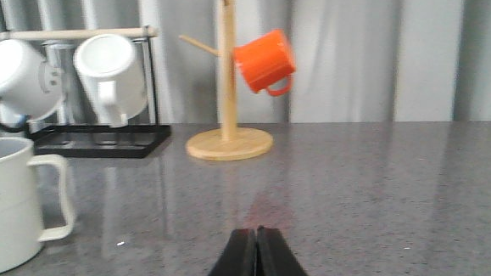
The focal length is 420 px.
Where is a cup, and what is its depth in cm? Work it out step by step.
Pixel: (16, 233)
Edges: (30, 141), (30, 258)
Span in pixels = 258 - 141 = 117 px
Actual span ≈ 10.0 cm
Distance from the camera = focal length × actual span / span in pixels = 420 × 10.0 / 117 = 35.9 cm
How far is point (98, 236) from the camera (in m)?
0.396
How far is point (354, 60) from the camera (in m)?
0.711
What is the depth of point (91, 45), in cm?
57.0
